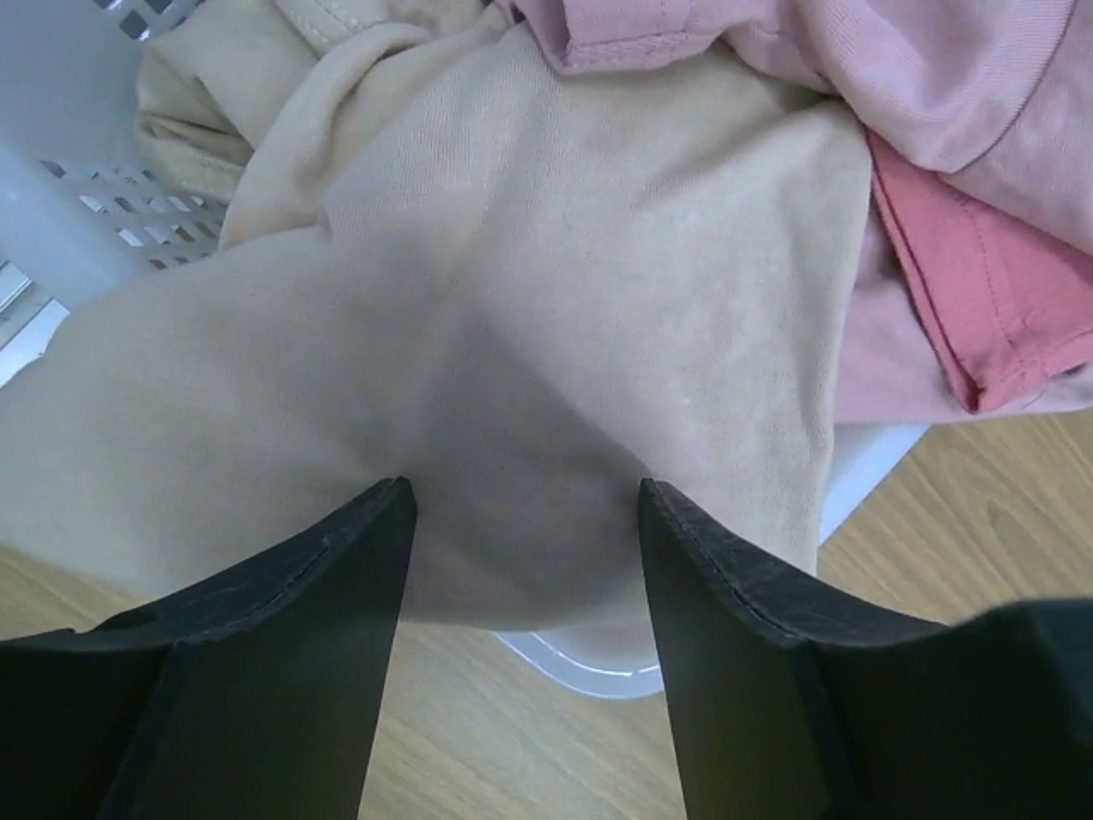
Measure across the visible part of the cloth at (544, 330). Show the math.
Physical size ≈ 16.0 cm
Edge pixels: (122, 289), (836, 359)
Size in the image = √((836 − 122)² + (359 − 289)²) = 717 px
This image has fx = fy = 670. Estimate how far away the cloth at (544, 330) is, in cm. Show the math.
Distance = focal length × physical size / size in the image = 670 × 16.0 / 717 = 15.0 cm
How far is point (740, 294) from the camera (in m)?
0.155
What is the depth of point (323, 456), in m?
0.141
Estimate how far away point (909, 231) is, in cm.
17.5
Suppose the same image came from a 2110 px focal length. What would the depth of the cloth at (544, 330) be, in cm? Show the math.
Distance = focal length × physical size / size in the image = 2110 × 16.0 / 717 = 47.1 cm
